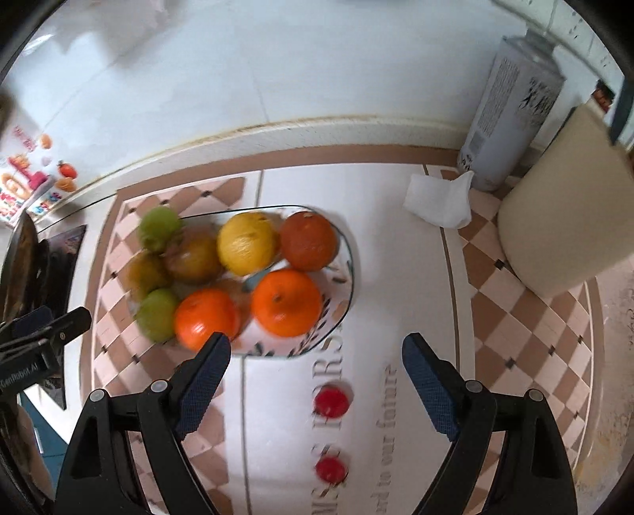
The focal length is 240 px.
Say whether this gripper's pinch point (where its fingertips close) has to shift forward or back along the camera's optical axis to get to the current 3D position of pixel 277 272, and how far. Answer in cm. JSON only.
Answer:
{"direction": "forward", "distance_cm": 8.2}

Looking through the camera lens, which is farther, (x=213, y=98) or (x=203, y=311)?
(x=213, y=98)

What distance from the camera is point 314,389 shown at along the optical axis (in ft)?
0.729

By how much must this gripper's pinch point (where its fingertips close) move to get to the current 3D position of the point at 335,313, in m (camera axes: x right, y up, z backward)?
(0.017, -0.003, -0.092)

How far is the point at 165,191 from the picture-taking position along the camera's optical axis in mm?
334

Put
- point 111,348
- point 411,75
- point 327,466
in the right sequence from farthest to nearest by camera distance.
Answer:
point 111,348
point 411,75
point 327,466

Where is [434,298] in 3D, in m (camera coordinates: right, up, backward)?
(0.127, -0.031, -0.237)

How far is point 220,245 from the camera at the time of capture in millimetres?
220

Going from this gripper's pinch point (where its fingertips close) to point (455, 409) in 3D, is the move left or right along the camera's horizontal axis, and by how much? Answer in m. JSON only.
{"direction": "right", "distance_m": 0.045}

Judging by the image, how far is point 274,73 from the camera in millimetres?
213

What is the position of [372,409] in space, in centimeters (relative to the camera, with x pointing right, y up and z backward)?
(5.7, -13.8, -20.8)

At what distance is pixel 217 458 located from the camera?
0.201 meters

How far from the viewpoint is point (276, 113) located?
27.4cm

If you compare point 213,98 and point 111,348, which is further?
point 111,348

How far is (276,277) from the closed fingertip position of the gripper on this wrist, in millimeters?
89

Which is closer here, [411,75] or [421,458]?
[421,458]

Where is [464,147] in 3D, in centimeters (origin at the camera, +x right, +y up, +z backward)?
(20.3, 16.6, -25.7)

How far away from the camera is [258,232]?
213 mm

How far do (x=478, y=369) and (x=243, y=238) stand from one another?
0.904ft

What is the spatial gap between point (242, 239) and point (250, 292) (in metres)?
0.068

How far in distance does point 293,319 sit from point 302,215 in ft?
0.296

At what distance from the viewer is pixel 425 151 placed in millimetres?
303

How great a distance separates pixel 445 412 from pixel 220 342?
9.8 cm

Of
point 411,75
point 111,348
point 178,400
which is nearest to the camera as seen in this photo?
point 178,400

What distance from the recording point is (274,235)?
224 mm

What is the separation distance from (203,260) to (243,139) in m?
0.191
